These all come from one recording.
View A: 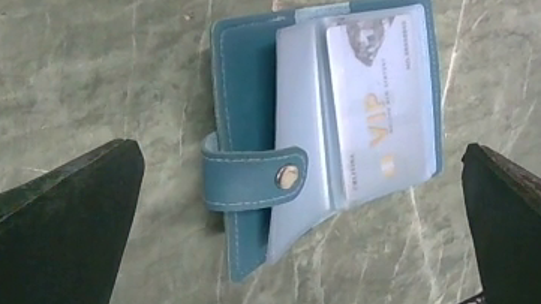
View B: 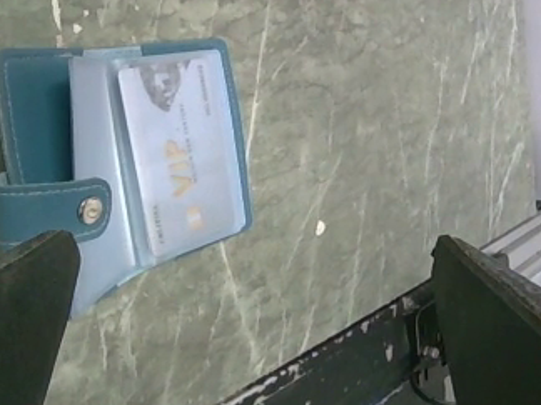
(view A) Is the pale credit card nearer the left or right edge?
Right.
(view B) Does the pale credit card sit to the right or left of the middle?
Left.
